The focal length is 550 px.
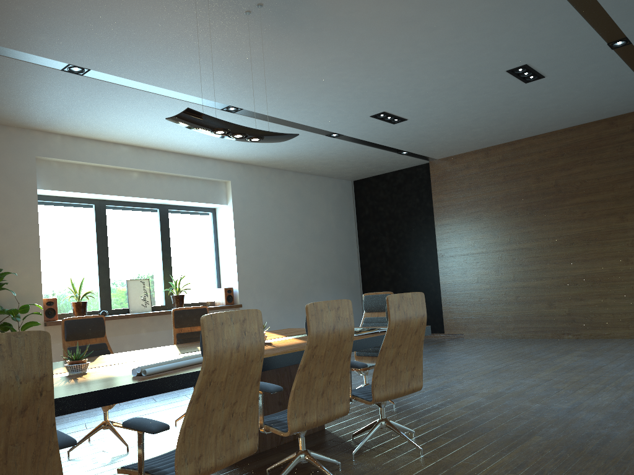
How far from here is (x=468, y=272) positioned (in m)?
10.9

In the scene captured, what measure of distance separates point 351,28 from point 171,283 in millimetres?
5590

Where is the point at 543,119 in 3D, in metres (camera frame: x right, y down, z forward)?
(3.73, -2.36, 9.04)

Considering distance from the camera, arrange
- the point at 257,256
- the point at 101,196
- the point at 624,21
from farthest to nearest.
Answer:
the point at 257,256, the point at 101,196, the point at 624,21

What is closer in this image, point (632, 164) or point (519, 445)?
point (519, 445)

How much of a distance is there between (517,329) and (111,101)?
7.92 meters

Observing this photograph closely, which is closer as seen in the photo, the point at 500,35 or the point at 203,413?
the point at 203,413

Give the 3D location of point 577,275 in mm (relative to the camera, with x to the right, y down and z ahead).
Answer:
(4552, 222, 9589)

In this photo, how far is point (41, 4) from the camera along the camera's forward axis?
14.8ft

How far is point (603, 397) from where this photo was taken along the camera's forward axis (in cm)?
504

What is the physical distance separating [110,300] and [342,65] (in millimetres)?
5208

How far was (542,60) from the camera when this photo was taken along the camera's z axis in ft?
21.4

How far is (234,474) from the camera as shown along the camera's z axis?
3.68 metres

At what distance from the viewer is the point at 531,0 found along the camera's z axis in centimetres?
509

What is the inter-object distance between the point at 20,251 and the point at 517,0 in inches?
261

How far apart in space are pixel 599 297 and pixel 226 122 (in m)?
7.69

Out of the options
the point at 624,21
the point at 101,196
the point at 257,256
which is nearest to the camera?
the point at 624,21

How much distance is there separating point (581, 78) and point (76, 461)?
731cm

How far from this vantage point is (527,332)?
10179 millimetres

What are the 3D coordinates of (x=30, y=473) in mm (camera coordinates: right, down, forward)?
(-1061, 780, 2028)

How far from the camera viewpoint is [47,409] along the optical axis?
202 cm

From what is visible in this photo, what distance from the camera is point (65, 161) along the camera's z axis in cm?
799

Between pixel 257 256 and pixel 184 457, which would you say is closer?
pixel 184 457
